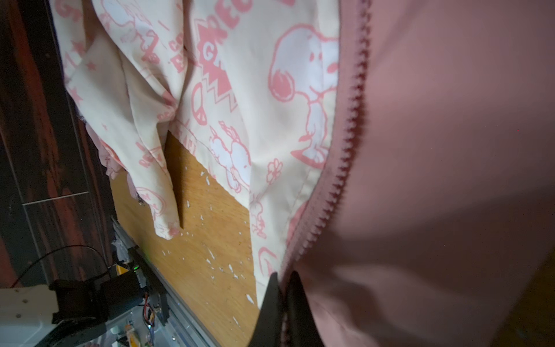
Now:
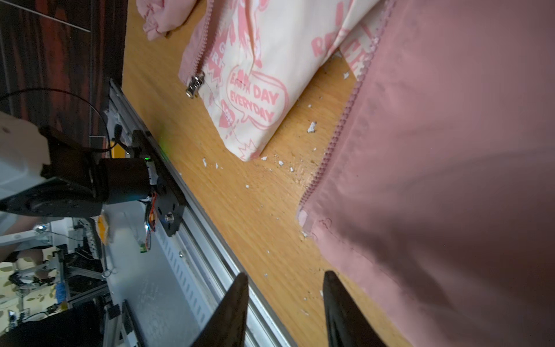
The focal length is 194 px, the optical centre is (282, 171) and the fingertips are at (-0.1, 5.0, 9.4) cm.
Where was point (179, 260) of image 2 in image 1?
[173, 343]
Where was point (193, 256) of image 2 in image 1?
[182, 336]
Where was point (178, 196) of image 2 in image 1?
[158, 287]
